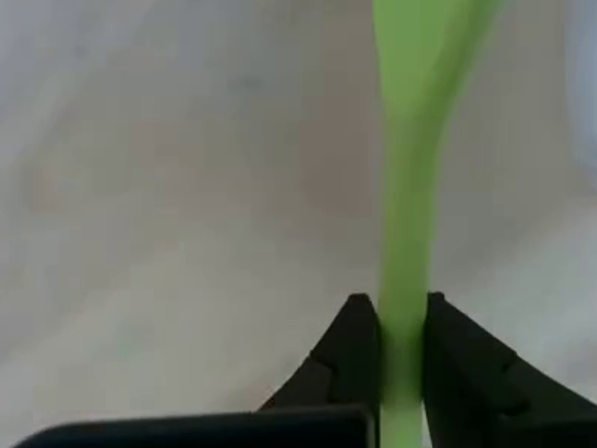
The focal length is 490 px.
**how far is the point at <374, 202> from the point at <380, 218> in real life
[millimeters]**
About 5 millimetres apart.

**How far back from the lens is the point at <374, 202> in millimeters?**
The depth is 115 millimetres.

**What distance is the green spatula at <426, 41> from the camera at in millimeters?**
It's 99 millimetres away.

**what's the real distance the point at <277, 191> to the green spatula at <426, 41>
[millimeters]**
Around 46 millimetres, point to point.

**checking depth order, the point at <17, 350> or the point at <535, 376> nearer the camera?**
I'd say the point at <535, 376>.

